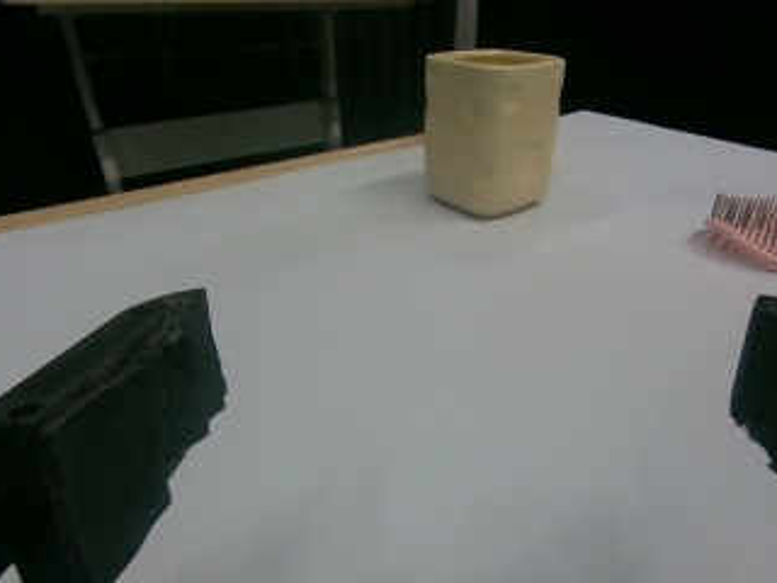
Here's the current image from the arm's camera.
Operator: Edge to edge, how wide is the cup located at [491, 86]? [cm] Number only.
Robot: 9.7
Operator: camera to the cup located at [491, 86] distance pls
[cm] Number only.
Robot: 34.9
